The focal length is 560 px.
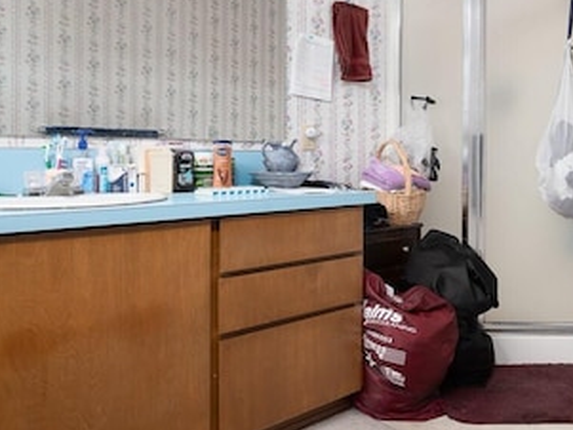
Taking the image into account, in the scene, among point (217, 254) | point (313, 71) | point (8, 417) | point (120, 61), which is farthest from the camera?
point (313, 71)

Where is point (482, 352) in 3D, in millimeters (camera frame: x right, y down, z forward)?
(835, 590, 2259)

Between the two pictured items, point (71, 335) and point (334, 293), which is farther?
point (334, 293)

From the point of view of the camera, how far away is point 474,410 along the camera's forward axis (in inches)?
81.6

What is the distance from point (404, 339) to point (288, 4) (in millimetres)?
1592

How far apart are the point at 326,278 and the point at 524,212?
117 cm

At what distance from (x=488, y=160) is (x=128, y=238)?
1692 millimetres

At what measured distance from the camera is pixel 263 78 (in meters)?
2.51

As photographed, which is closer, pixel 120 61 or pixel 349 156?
pixel 120 61

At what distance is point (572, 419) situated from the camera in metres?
1.93

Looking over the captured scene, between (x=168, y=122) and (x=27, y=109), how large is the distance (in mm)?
463

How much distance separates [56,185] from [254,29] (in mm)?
1055

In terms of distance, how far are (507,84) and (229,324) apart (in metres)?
1.74

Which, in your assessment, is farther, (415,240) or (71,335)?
(415,240)

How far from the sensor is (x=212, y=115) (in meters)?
2.41

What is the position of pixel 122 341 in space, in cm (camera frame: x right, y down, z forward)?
(-42, 34, 167)

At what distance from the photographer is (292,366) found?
1.99 metres

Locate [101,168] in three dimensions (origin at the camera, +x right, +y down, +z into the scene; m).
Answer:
(-0.61, -0.16, 2.10)

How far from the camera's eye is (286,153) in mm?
2355

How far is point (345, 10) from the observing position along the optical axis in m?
2.71

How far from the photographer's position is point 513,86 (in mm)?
2551

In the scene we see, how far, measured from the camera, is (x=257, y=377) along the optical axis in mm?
1914

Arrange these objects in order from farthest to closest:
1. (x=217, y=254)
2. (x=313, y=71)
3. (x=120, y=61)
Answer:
(x=313, y=71)
(x=120, y=61)
(x=217, y=254)
